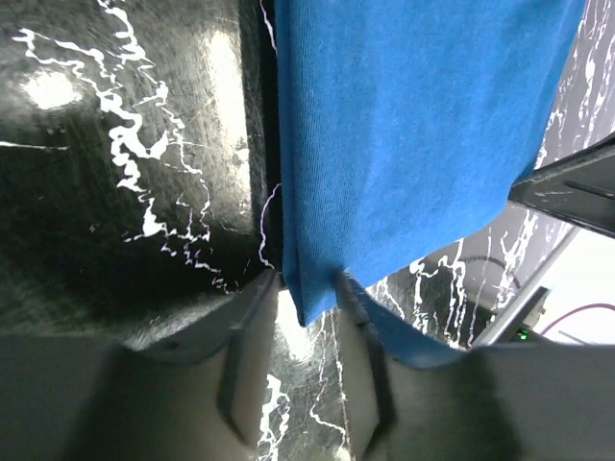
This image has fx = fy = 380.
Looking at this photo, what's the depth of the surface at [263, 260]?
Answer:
about 14.7 centimeters
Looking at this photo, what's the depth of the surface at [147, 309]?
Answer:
about 12.1 centimeters
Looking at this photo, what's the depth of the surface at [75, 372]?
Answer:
about 3.2 centimeters
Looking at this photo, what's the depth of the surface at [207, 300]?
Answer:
about 13.6 centimeters
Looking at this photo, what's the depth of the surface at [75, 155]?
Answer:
about 9.2 centimeters
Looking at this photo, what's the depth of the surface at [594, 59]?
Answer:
about 33.0 centimeters
